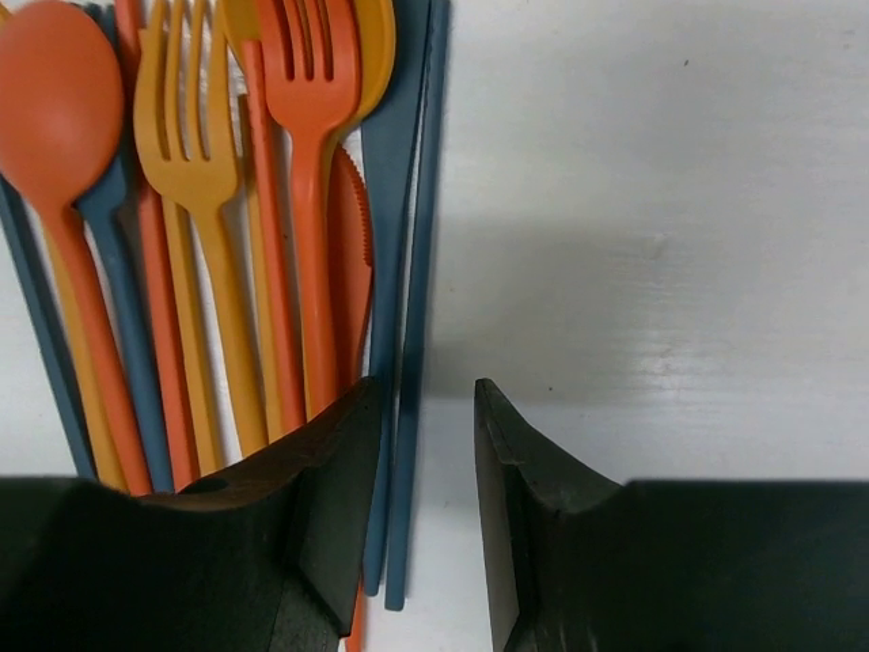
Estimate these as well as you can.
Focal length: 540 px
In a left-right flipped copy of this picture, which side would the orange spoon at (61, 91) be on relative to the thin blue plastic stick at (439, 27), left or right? right
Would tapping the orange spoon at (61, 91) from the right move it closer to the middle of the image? no
